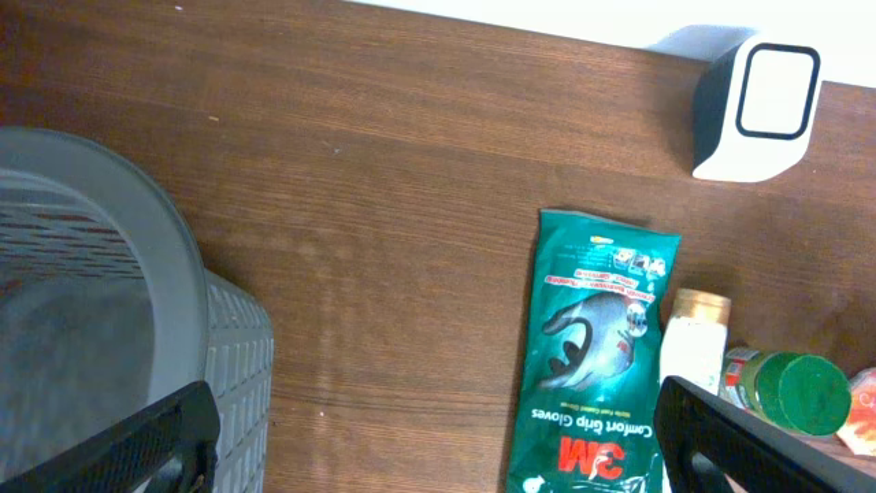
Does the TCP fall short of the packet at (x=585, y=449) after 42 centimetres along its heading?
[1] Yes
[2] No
[2] No
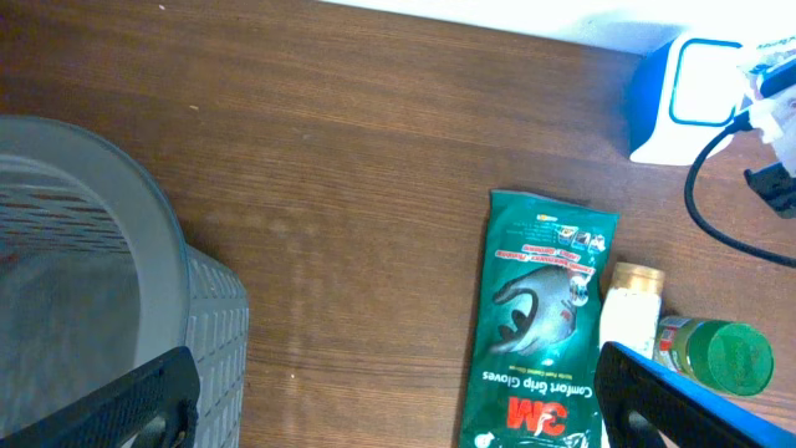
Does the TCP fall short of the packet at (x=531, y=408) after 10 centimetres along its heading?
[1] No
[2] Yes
[2] Yes
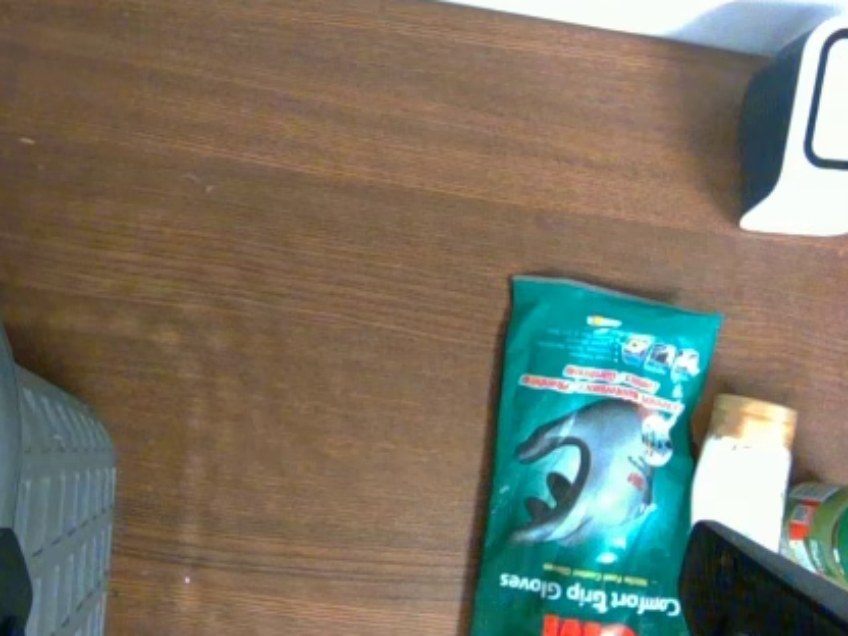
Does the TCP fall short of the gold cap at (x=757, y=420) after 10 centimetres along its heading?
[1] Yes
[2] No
[1] Yes
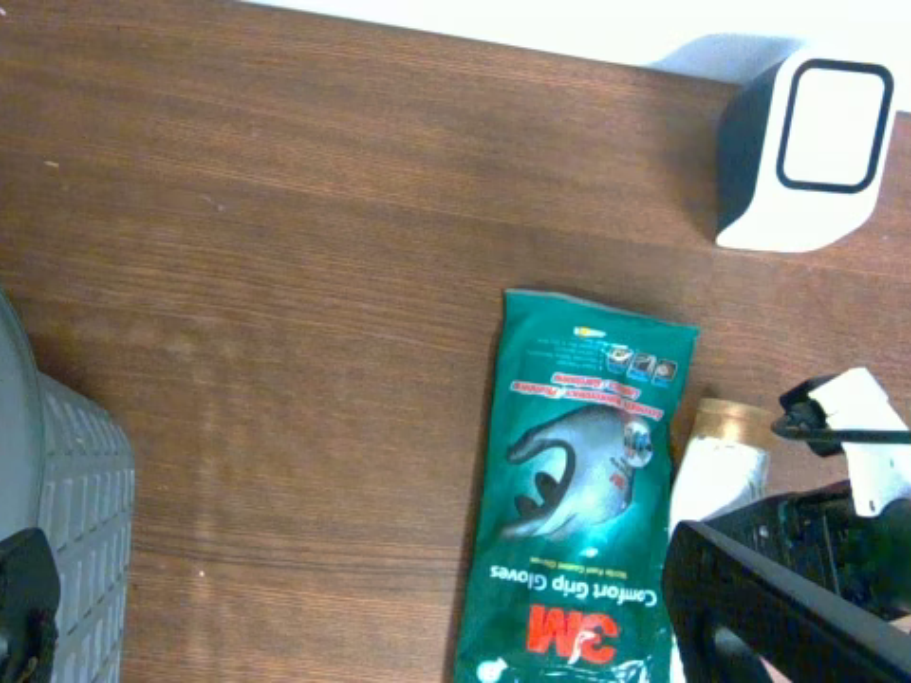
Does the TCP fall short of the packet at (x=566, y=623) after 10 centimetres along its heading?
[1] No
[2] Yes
[2] Yes
